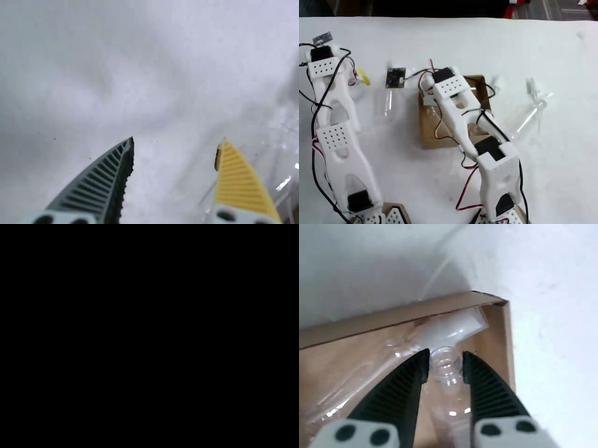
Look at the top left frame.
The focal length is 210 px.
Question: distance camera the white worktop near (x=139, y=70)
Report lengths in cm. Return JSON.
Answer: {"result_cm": 13.8}

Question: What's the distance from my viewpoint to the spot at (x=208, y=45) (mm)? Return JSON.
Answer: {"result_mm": 136}

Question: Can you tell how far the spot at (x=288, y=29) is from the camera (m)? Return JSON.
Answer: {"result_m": 0.136}

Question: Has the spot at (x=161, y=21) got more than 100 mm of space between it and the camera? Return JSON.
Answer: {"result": true}

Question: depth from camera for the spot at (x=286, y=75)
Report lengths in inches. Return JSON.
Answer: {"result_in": 5.8}

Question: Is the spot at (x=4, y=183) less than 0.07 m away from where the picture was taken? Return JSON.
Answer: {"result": false}

